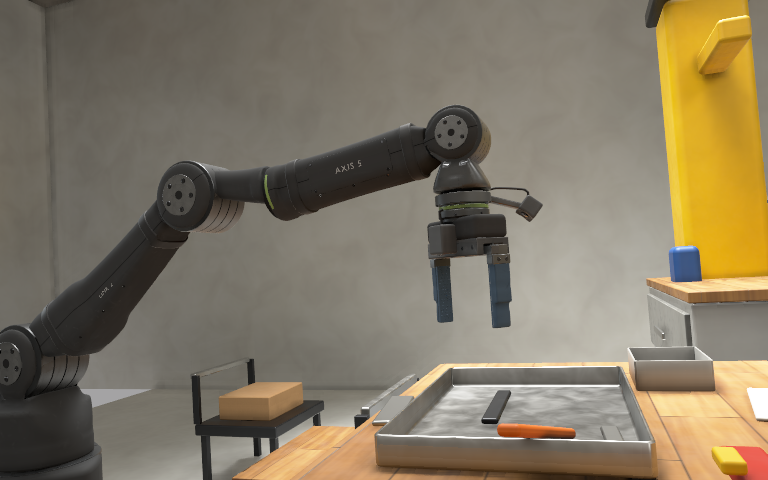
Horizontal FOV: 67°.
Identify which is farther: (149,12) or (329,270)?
(149,12)

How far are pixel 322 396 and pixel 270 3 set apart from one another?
396.1 cm

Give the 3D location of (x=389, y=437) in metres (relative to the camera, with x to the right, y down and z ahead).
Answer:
(0.008, 0.270, 0.800)

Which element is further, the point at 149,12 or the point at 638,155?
the point at 149,12

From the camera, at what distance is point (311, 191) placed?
2.569ft

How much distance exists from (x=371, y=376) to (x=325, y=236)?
141.6 cm

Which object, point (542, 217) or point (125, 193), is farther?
point (125, 193)

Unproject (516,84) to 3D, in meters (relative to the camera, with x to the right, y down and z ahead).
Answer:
(1.174, -1.378, 5.185)

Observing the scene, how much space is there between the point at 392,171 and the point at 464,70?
4873 millimetres

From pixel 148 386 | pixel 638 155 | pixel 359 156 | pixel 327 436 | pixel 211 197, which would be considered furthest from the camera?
pixel 148 386

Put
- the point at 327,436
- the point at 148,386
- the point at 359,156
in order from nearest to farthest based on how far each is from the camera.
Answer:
the point at 359,156, the point at 327,436, the point at 148,386

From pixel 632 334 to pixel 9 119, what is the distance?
670.7 centimetres

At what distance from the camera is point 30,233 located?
656.4 centimetres

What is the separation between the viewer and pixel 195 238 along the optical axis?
20.375 feet

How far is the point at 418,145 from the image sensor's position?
0.728m

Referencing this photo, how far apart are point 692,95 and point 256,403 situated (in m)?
2.687

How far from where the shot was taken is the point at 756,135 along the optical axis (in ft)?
8.801

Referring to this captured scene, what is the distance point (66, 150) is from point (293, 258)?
3201 mm

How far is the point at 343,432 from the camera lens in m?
2.202

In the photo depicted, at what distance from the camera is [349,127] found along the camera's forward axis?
18.644 feet

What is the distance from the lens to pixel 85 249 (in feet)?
21.912

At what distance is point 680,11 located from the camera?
2.795m

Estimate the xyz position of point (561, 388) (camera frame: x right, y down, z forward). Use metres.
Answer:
(0.364, 0.305, 1.200)
